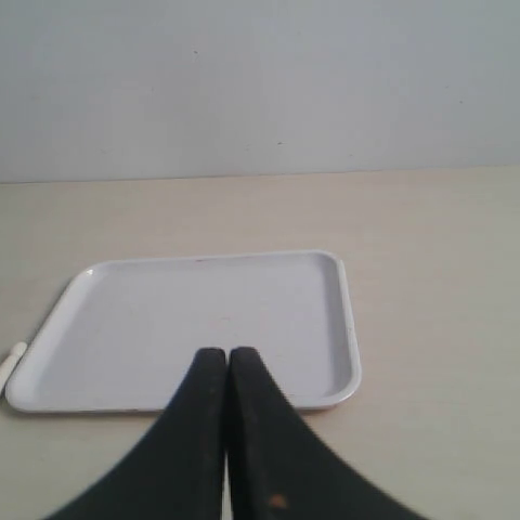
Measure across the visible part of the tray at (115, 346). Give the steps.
True span ≈ 26.2 cm
Edge pixels: (37, 334), (353, 328)
Span in the image = √((353 - 37)² + (334 - 328)²) = 316 px
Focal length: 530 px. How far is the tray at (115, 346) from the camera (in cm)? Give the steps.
Depth = focal length · true span / span in the image = 530 · 26.2 / 316 = 43.9 cm
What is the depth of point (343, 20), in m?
0.592
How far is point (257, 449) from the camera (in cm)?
7.7
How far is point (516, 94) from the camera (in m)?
0.597
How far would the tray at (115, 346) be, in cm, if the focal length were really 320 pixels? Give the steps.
Depth = focal length · true span / span in the image = 320 · 26.2 / 316 = 26.5 cm
